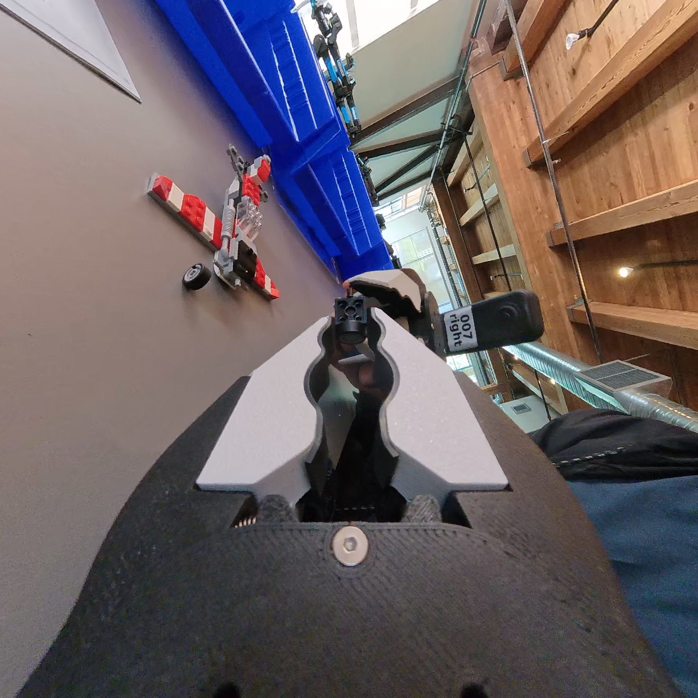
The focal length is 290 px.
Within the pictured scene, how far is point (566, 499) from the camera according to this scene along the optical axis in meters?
0.061

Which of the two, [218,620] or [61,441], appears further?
[61,441]

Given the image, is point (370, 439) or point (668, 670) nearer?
point (668, 670)

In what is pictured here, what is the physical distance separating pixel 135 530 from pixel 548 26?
5.511 meters

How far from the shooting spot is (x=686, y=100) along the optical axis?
234.1 cm

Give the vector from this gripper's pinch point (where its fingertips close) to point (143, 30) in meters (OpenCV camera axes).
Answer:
(-0.149, -0.213, 0.059)

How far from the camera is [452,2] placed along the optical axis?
3.358 m

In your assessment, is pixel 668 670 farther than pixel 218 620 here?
Yes

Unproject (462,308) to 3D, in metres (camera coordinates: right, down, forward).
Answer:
(0.110, -0.039, 0.282)

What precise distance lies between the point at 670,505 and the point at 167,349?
1.230 feet

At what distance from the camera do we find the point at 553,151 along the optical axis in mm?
3934

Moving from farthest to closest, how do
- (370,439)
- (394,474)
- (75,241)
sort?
1. (370,439)
2. (75,241)
3. (394,474)

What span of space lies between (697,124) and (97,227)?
4.007 m

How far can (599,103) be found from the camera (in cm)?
281.7

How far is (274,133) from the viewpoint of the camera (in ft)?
1.114

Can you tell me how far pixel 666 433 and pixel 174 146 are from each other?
48.1cm

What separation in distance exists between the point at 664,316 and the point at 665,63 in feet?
7.264

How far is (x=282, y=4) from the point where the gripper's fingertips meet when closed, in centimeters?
58.8

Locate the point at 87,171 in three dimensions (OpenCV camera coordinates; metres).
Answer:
(-0.115, -0.078, 0.129)

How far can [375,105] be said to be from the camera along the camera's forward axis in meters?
4.598

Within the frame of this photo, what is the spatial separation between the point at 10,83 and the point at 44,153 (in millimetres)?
27

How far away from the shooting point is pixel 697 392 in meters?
3.177

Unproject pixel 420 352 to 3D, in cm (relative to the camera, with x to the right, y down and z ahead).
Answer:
(2.6, 0.1, 10.5)

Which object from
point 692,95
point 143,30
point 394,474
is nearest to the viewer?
point 394,474

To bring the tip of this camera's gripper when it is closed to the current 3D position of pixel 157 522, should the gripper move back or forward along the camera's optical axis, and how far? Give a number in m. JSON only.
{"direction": "back", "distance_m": 0.095}

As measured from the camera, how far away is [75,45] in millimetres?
145

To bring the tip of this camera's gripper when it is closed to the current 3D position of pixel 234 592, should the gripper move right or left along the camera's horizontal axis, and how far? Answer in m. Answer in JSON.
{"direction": "left", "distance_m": 0.018}
